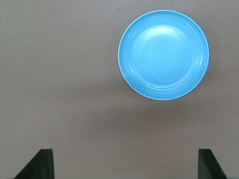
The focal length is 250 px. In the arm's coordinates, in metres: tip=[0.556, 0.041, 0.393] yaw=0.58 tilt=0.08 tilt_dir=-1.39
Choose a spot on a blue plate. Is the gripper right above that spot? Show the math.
Blue plate: at (163, 54)
Where the gripper would land: (143, 60)
Offset right in the image ≈ 0.046 m
Offset up in the image ≈ 0.013 m
Image right, in the arm's axes = (cos(yaw), sin(yaw)) = (cos(0.58), sin(0.58)) = (0.836, 0.548)
Image up, in the arm's axes = (-sin(yaw), cos(yaw)) = (-0.548, 0.836)
Move = offset right × image right + offset up × image up = 0.046 × (0.836, 0.548) + 0.013 × (-0.548, 0.836) = (0.031, 0.036) m
New position = tip + move = (0.556, 0.041) + (0.031, 0.036) = (0.587, 0.077) m
Distance to move = √(0.031² + 0.036²) = 0.048 m
Lined up (within 0.02 m)? 0.048 ≥ 0.02, so no
